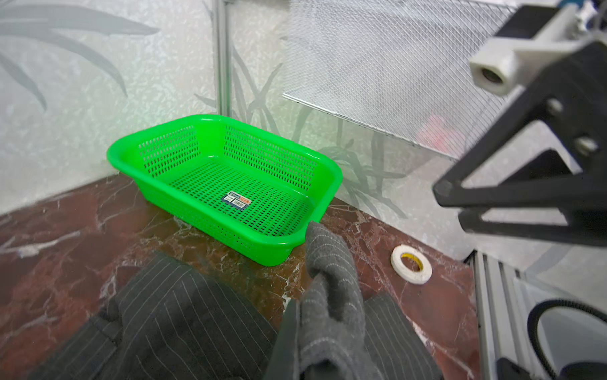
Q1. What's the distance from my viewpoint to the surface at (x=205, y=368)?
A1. 0.227 metres.

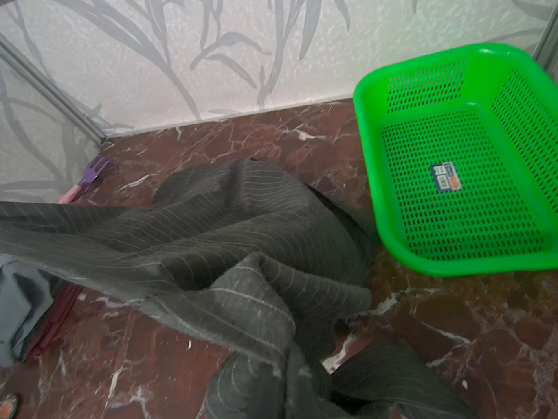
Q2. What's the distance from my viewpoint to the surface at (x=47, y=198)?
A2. 0.781 metres.

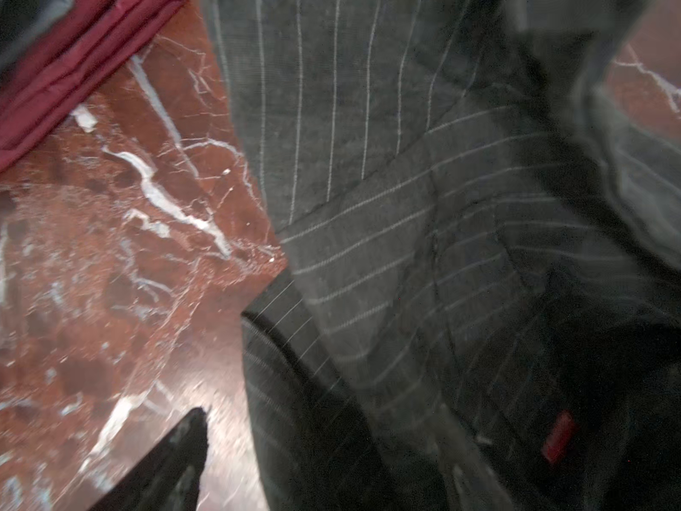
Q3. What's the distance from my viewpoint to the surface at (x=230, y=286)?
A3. 0.180 metres.

